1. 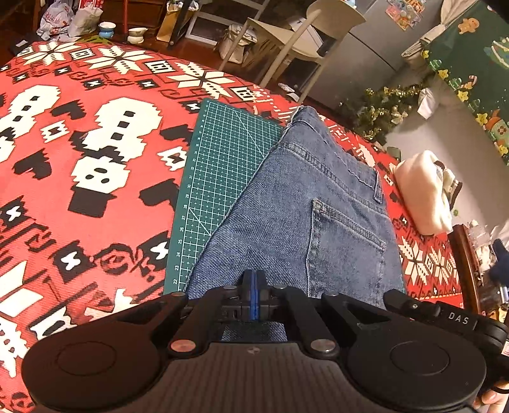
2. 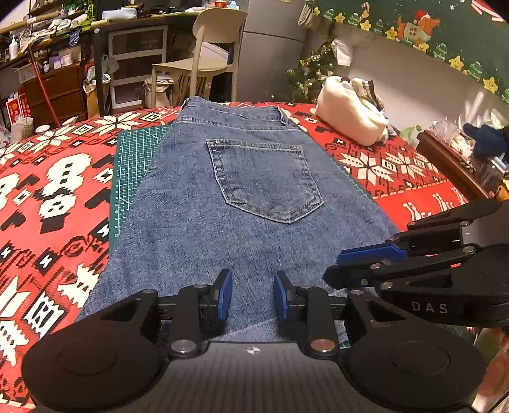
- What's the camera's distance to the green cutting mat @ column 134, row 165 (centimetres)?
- roughly 25.9 cm
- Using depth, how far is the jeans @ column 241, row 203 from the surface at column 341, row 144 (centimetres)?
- roughly 26.5 cm
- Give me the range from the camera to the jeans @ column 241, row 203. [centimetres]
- roughly 21.7 cm
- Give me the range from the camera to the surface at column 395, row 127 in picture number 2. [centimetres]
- roughly 111.1 cm
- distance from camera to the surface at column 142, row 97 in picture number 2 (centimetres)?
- roughly 151.4 cm
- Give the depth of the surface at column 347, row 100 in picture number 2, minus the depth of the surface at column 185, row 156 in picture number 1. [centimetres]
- 14.8 cm
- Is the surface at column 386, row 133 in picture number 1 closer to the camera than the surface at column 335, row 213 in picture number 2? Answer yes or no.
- no
